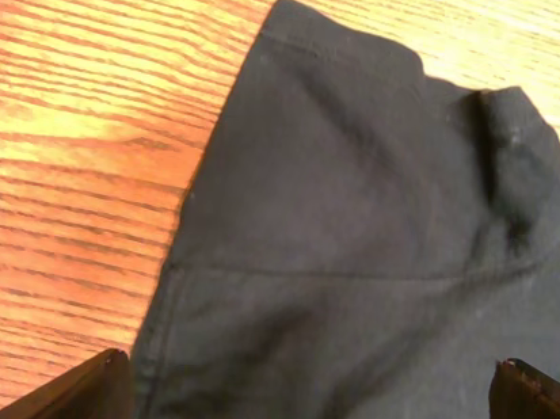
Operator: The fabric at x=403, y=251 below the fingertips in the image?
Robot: no
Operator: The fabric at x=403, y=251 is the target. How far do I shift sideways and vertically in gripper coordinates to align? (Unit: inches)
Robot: 1.5 inches to the right, 0.9 inches down
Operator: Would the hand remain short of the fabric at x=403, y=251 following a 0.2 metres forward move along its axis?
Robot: no
